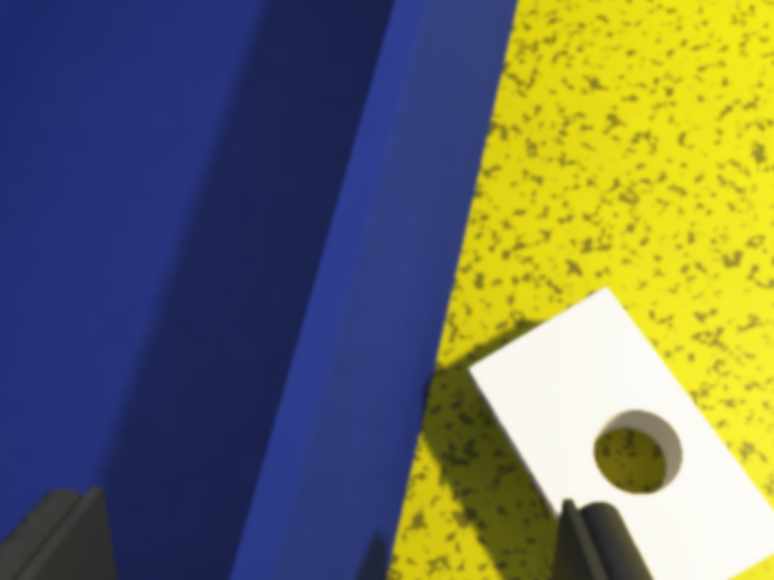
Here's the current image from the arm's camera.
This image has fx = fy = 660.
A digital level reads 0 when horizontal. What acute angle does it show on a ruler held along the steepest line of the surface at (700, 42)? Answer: Approximately 0°
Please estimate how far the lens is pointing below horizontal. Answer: Approximately 63°
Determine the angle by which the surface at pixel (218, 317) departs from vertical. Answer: Approximately 90°
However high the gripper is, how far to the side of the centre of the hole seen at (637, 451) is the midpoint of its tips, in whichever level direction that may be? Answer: Approximately 5.9 centimetres
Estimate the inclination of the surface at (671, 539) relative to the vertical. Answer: Approximately 90°
